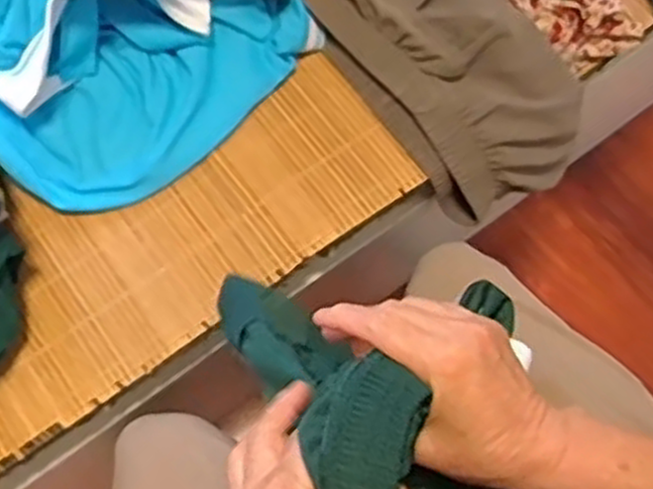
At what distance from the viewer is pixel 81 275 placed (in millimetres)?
713

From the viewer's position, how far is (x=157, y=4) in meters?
0.750

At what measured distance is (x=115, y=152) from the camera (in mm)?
741

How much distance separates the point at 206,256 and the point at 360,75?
0.232 m

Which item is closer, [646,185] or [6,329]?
[6,329]

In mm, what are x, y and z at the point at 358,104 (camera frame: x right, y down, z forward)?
(31, -137, 785)

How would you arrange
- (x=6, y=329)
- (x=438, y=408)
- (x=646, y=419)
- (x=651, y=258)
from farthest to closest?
(x=651, y=258) > (x=6, y=329) > (x=646, y=419) > (x=438, y=408)

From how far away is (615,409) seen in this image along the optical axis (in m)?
0.590

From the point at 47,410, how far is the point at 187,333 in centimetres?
13.6

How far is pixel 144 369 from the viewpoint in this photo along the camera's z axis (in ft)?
2.269

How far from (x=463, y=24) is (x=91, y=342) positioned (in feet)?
1.449

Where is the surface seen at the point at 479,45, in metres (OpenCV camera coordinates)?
(0.140, -0.182, 0.742)

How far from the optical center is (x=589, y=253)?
120.6cm

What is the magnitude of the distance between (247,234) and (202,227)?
43 millimetres

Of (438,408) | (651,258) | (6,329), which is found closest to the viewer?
(438,408)

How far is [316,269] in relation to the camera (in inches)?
30.66

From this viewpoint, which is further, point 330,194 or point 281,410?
point 330,194

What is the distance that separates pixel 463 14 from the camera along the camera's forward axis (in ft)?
2.410

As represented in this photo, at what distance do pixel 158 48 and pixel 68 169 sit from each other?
150mm

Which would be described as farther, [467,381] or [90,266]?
[90,266]

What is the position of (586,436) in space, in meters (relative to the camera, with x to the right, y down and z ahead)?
(0.135, 0.100, 0.429)

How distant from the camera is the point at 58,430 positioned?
671mm

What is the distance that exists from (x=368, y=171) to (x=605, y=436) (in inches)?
15.09
